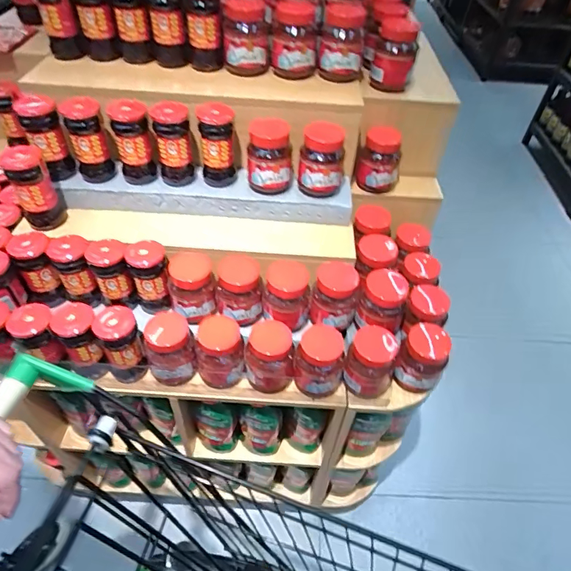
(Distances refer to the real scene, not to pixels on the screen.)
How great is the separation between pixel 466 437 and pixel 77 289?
1481 millimetres

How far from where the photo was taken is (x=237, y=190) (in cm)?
82.5

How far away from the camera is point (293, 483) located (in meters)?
1.221

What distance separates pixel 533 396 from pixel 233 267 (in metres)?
1.451

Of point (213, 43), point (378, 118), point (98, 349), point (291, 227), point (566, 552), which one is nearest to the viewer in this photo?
point (98, 349)

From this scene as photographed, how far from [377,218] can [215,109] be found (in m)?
0.389

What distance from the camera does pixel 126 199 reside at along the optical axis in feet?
2.710

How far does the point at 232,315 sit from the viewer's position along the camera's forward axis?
776 millimetres

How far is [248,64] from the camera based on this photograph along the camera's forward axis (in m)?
0.838

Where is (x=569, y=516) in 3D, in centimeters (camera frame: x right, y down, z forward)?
(90.6, 73.5, 137.0)

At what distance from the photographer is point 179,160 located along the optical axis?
0.792 m

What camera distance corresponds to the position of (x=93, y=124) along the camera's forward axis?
74.8cm

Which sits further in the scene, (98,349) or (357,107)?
(357,107)

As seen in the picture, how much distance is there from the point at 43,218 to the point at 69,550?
870 mm

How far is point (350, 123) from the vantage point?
870 millimetres

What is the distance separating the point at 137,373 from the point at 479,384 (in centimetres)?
144.6

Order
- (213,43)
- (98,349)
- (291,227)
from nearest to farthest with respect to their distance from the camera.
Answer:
(98,349), (213,43), (291,227)

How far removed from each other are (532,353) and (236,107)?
1.615m

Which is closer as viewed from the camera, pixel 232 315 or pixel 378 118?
pixel 232 315

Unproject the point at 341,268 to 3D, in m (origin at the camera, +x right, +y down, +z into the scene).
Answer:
(0.102, -0.030, 0.790)

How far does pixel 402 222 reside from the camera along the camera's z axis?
3.234ft

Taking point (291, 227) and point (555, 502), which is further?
point (555, 502)

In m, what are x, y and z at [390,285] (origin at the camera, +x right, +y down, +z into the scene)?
(0.182, 0.001, 0.745)
